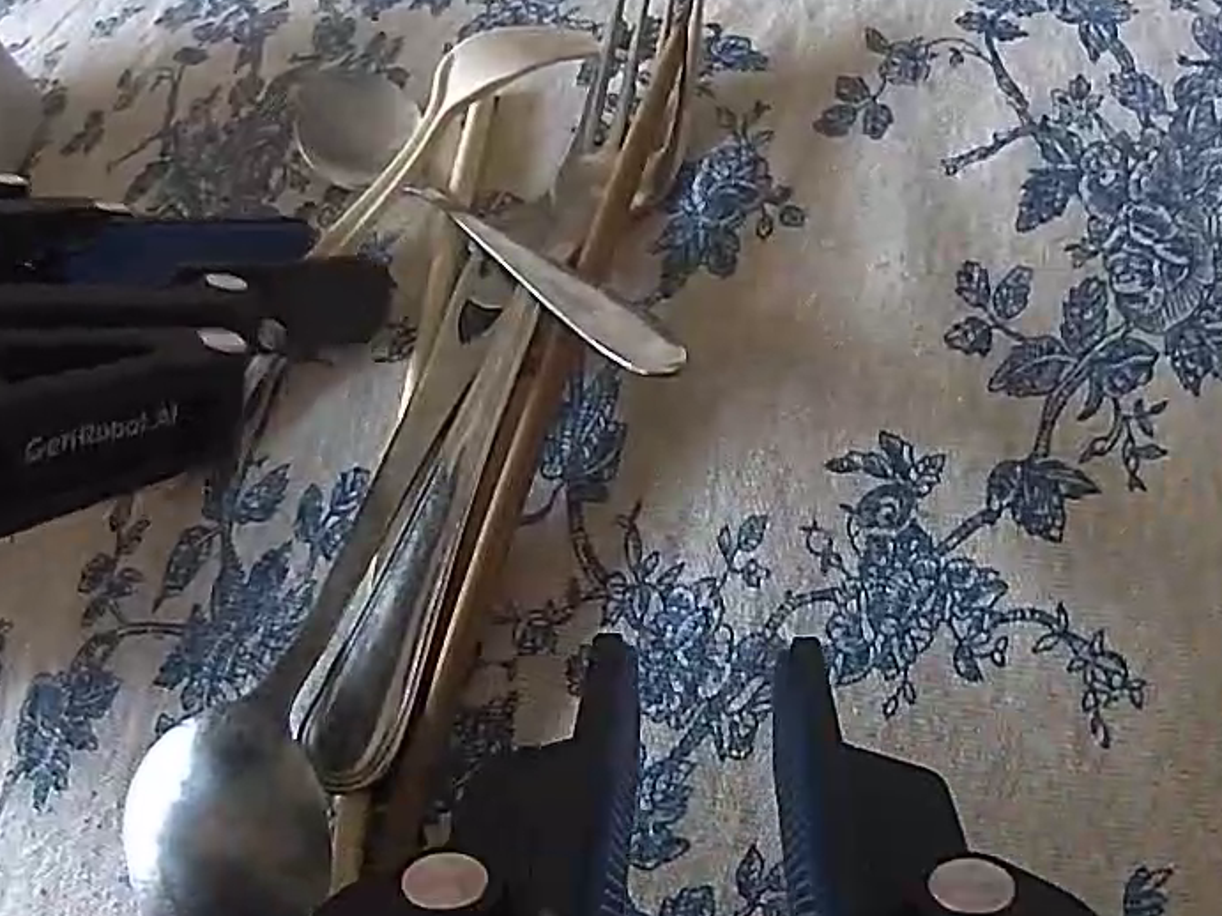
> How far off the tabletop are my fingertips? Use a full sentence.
The fingertips are 1.5 inches off the tabletop.
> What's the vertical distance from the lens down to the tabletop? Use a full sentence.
The camera is 6.5 inches above the tabletop.
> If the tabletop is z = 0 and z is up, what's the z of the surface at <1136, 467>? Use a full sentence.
The surface at <1136, 467> is 0.0 inches above the tabletop.
